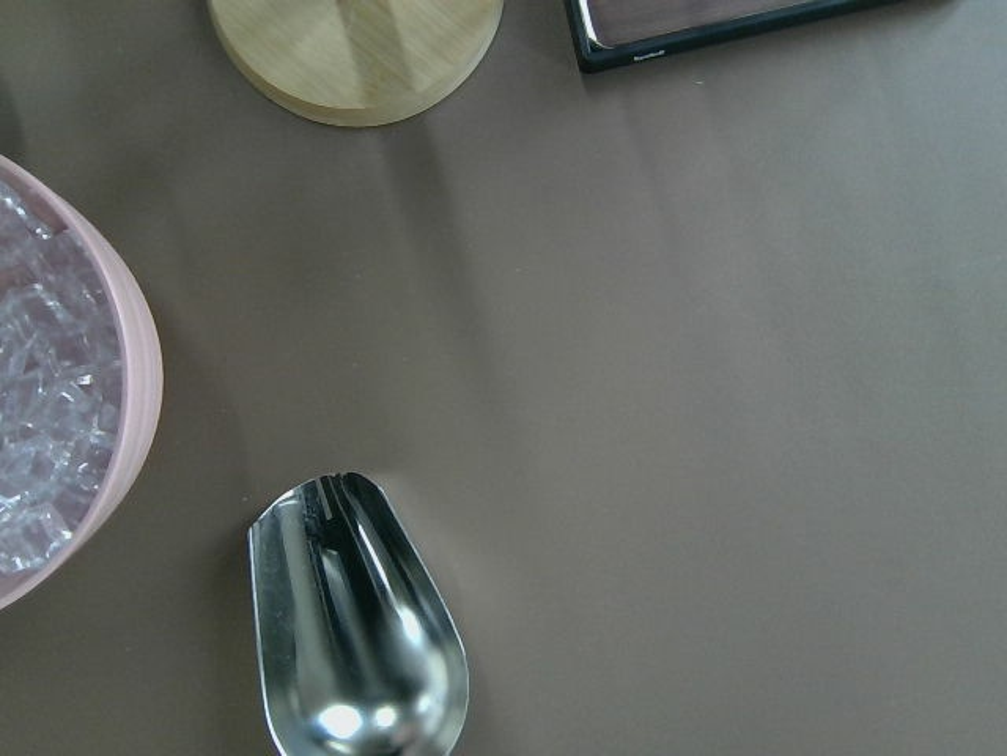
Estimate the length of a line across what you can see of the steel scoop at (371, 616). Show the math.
Actual size ≈ 9.0 cm
Edges: (257, 626), (445, 610)
Apparent size = √((445 - 257)² + (626 - 610)²) = 189 px
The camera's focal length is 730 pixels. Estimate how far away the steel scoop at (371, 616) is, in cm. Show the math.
Depth = focal length × actual size / apparent size = 730 × 9.0 / 189 = 34.8 cm
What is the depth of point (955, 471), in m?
0.369
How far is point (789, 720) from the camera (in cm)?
37.2
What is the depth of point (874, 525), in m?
0.370
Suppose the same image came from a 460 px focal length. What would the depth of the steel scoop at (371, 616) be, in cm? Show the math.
Depth = focal length × actual size / apparent size = 460 × 9.0 / 189 = 21.9 cm
